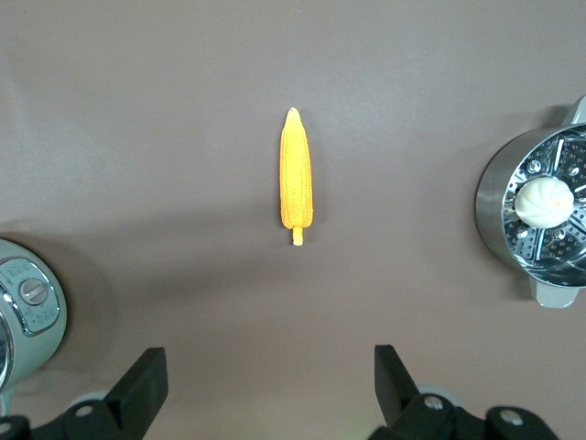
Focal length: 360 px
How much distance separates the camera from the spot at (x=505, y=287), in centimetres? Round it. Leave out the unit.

59

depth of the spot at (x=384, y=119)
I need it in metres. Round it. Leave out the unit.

0.54

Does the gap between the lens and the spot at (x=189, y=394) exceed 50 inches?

No

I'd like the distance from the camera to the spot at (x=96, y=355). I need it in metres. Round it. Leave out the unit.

0.63

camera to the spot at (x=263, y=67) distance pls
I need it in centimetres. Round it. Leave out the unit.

53

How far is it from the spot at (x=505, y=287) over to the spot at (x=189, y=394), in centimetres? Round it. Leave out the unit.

58

